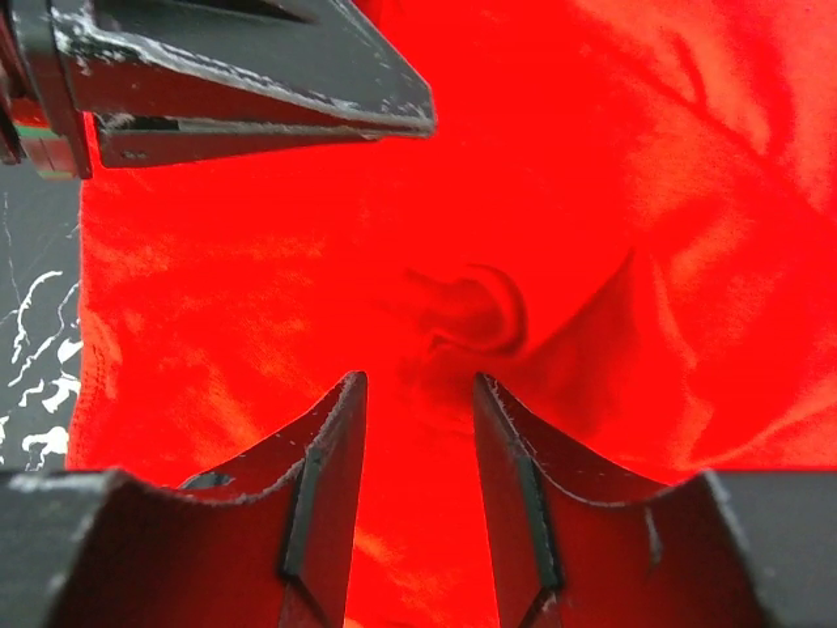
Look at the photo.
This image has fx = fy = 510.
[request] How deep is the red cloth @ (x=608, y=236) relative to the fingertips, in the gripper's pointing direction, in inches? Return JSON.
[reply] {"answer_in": 1.5}
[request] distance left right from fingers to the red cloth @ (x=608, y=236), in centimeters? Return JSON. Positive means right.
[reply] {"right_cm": 5.8}
